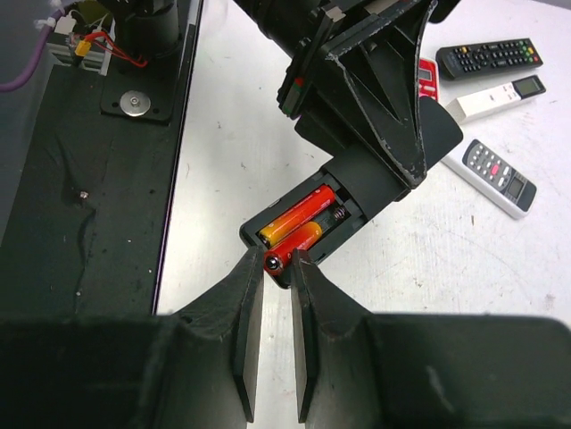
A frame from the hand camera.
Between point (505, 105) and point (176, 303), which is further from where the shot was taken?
Point (505, 105).

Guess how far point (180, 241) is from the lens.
Roughly 0.338 m.

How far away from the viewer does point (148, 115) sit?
Roughly 0.361 m.

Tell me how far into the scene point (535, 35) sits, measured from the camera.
Roughly 0.543 m.

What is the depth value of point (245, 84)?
Roughly 0.404 m.

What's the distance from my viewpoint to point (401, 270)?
Roughly 0.380 m.

